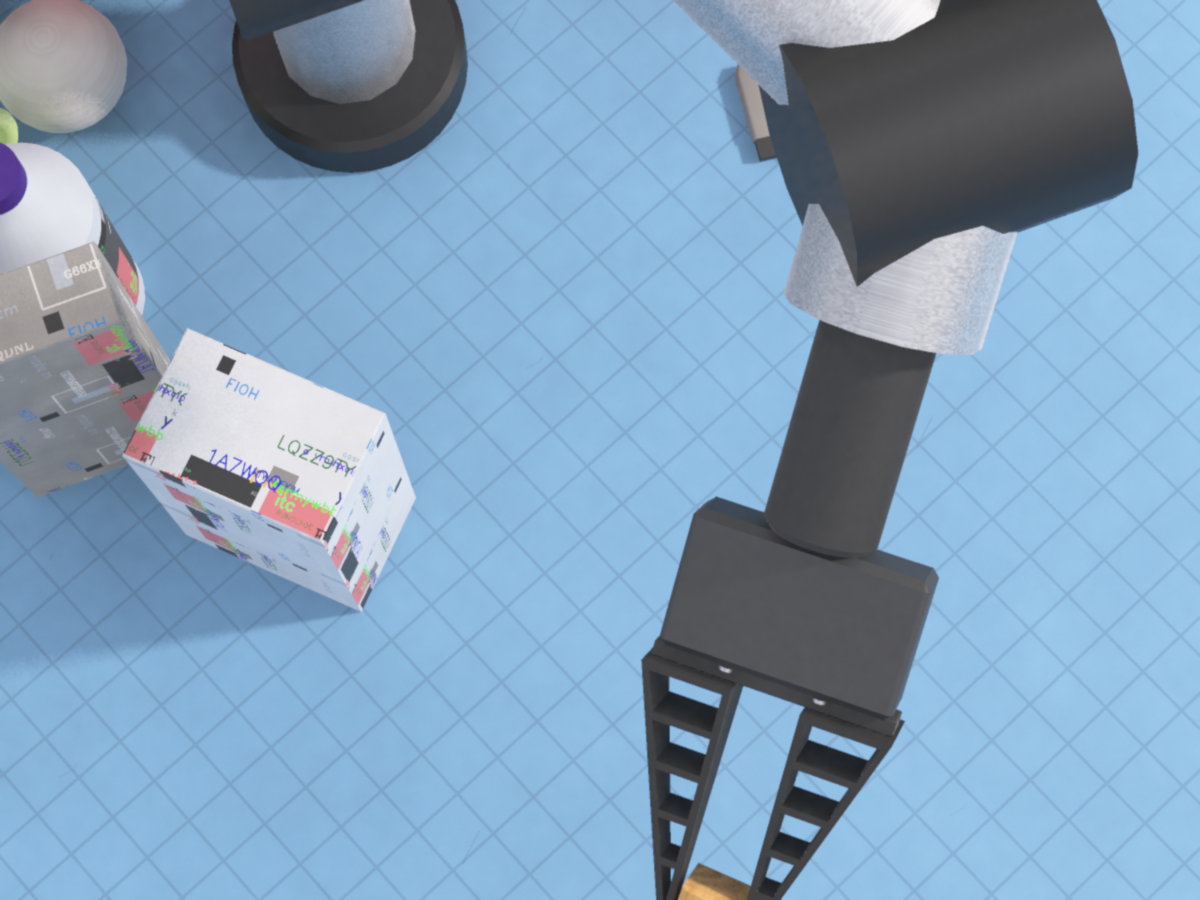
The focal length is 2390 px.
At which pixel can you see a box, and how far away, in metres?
[71, 369], 1.017 metres

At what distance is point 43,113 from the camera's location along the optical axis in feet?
3.82

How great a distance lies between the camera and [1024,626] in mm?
1141

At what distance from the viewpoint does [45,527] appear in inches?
45.59

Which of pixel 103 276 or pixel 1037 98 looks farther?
pixel 103 276

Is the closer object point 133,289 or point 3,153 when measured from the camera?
point 3,153

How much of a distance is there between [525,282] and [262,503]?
238mm

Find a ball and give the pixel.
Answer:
(60, 65)

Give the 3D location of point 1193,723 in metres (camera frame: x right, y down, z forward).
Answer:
(0.280, 0.129, 1.129)

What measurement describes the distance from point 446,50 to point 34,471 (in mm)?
287

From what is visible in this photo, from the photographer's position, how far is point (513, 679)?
3.731ft

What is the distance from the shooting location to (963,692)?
3.718 ft

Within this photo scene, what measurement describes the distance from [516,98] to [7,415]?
0.32 meters

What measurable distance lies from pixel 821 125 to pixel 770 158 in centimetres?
47.1

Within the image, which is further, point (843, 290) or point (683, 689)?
point (683, 689)

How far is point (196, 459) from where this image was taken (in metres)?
1.01

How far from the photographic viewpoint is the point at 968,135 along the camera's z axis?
2.412ft

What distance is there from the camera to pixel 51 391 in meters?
1.03

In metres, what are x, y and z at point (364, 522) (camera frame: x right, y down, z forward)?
(-0.105, 0.032, 1.064)
